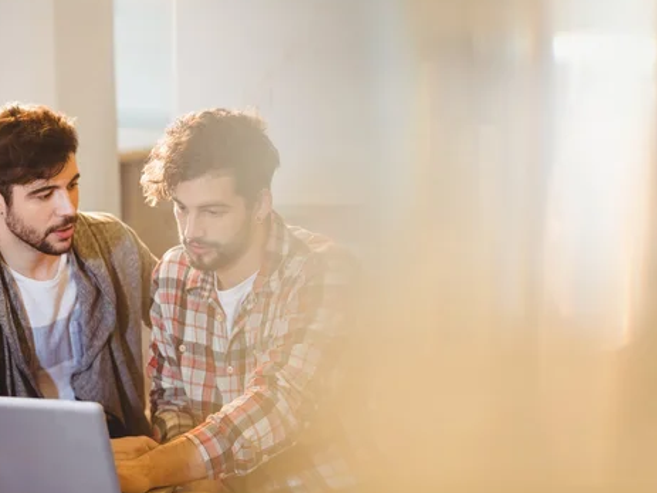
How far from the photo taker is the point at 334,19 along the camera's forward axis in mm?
1737

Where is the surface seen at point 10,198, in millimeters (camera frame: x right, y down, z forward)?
(-513, -78, 1870)

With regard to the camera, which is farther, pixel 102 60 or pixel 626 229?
pixel 102 60

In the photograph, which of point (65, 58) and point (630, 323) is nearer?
point (630, 323)

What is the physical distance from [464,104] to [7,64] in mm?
881

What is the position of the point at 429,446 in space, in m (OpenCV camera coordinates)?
(0.15, 0.31, 1.80)

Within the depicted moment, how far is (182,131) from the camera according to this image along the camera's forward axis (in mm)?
1847

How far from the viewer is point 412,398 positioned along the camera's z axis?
1.79 metres

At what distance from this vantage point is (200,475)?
70.8 inches

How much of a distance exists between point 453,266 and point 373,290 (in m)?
0.13

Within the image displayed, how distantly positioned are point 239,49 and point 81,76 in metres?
0.34

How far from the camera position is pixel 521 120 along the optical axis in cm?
165

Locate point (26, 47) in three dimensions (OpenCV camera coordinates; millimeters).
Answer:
(-536, -353, 2055)

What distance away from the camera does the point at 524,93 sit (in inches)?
64.9

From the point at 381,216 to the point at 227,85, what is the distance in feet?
1.05

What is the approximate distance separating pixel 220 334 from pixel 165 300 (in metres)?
0.12

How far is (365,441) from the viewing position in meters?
1.83

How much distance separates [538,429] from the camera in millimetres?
1717

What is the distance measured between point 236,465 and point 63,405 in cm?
37

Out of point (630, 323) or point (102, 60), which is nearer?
point (630, 323)

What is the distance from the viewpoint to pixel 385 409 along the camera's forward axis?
1.81 metres
